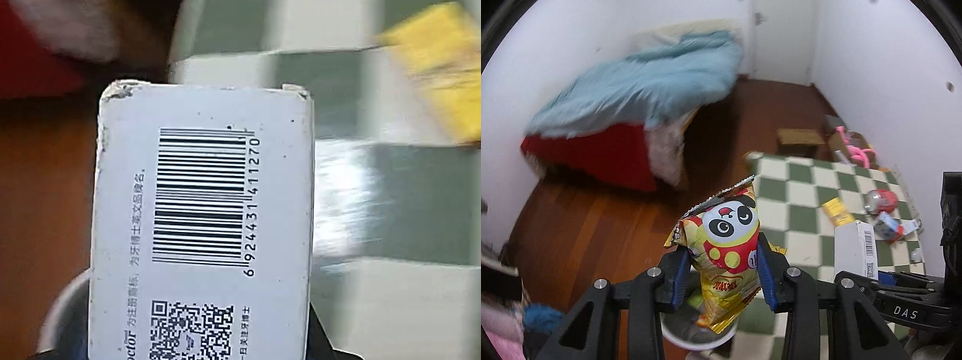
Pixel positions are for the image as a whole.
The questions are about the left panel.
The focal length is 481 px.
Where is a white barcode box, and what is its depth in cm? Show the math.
Pixel: (204, 285)
Edges: (90, 302), (307, 312)
Size in the image = sqrt((307 - 90)^2 + (312 - 302)^2) = 217 px
Actual size: about 4.4 cm
Distance from the camera = focal length * actual size / size in the image = 481 * 4.4 / 217 = 9.8 cm
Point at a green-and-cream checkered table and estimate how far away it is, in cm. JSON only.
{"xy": [468, 323], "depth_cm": 22.5}
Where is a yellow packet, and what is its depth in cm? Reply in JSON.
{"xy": [461, 75], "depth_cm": 25.9}
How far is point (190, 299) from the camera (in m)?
0.09
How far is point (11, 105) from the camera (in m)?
1.20
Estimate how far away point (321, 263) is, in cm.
27.8
